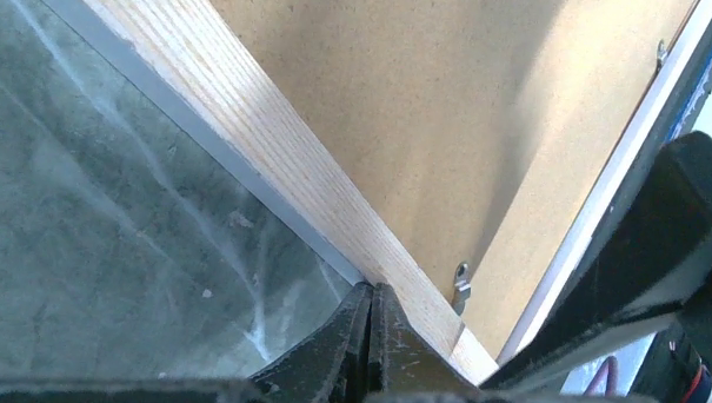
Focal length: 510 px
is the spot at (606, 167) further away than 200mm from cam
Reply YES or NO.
YES.

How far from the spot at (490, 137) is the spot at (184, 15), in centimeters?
~11.9cm

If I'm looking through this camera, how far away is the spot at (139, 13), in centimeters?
The camera is 9.4cm from the spot at (139, 13).

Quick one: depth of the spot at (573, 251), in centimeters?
About 26.6cm.

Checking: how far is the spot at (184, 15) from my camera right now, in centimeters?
It's about 9.8cm away.

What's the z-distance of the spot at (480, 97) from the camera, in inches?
6.8in or so.

